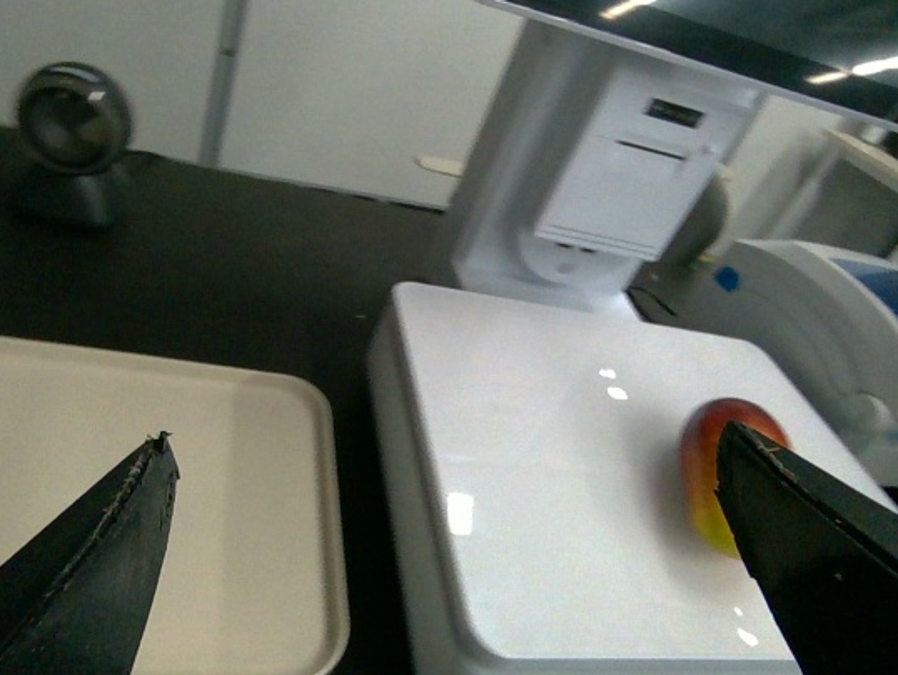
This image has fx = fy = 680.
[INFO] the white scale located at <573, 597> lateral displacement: right by 0.09 m
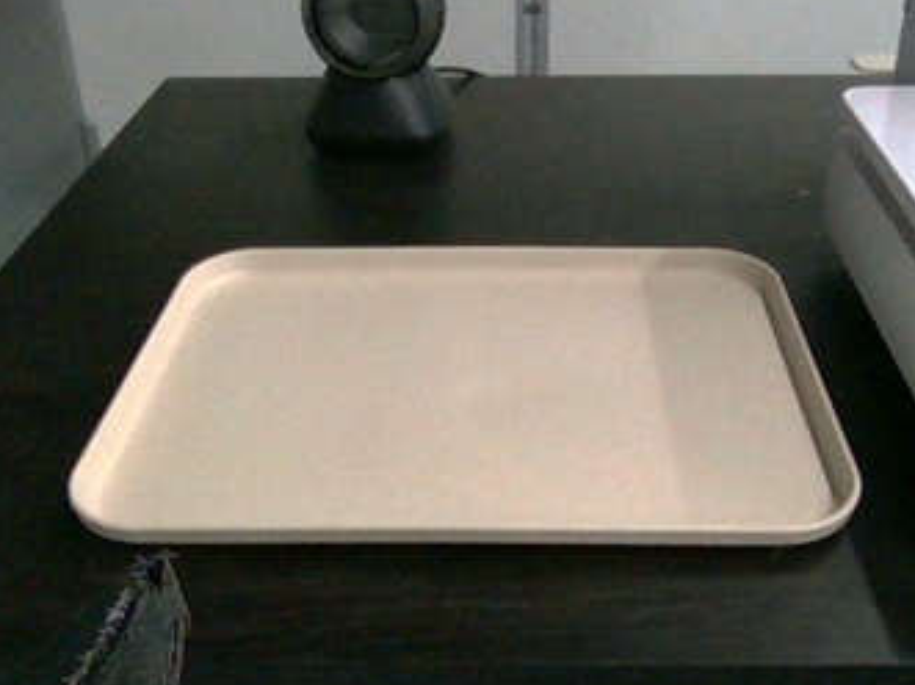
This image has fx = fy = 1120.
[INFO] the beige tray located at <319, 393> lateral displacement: left by 0.10 m
